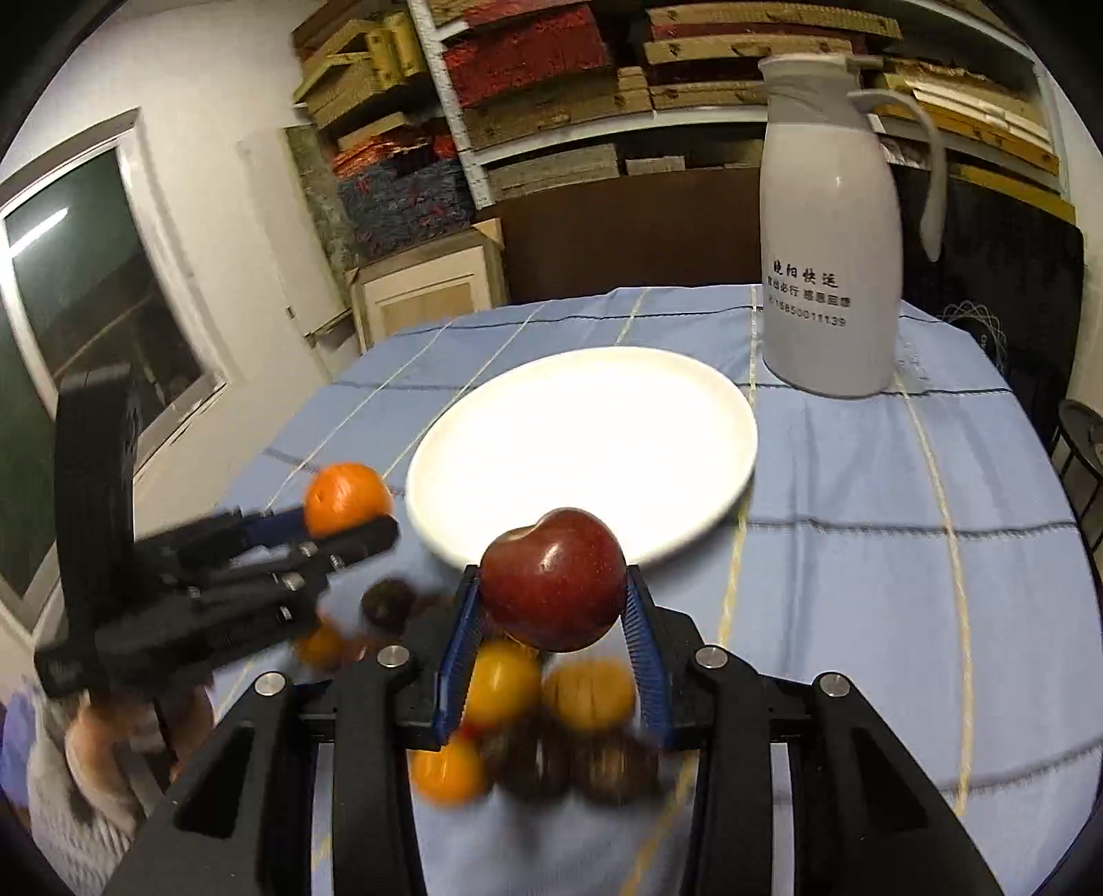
[INFO] camera-to-white plate at pixel (645, 440) distance: 32.1 centimeters
[INFO] the glossy dark red fruit at pixel (553, 577) width: 3.7 centimeters
[INFO] measured depth of the glossy dark red fruit at pixel (553, 577): 9.8 centimeters
